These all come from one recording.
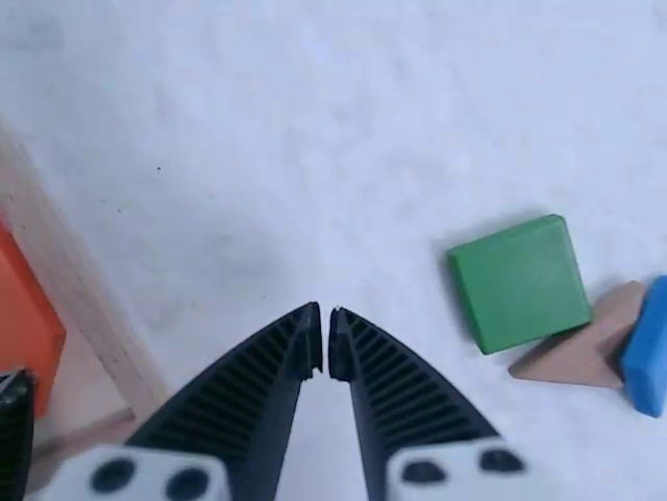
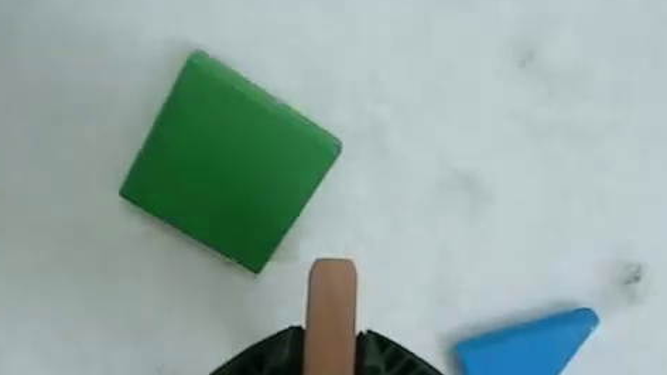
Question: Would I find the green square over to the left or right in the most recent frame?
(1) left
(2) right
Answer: (1)

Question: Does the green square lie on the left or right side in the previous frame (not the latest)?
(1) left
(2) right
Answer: (2)

